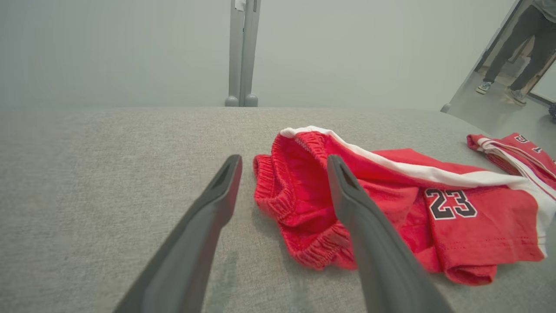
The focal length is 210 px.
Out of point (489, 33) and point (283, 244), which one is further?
point (489, 33)

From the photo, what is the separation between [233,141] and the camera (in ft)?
0.841

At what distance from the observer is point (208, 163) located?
0.217 metres

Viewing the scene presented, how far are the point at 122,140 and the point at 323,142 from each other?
0.214 m

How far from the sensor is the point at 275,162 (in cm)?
17.5

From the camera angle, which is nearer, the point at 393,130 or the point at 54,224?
the point at 54,224

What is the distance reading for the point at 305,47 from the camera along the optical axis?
2.077 ft

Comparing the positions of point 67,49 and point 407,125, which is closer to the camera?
point 407,125

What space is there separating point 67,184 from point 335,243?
21.9 cm

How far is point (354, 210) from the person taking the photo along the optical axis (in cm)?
7.6

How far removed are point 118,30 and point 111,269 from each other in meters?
0.539

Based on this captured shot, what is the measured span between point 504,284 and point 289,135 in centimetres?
22.4

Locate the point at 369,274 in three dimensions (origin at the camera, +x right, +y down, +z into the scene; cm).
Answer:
(2.7, 3.8, 6.3)

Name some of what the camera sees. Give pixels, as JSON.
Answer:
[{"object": "bunched elastic waistband", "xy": [278, 191]}]

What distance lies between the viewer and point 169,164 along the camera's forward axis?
208mm

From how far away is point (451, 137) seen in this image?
37.9 cm

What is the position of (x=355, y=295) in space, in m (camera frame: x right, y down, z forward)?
(0.052, 0.102, 0.142)

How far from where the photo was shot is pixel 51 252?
129 millimetres
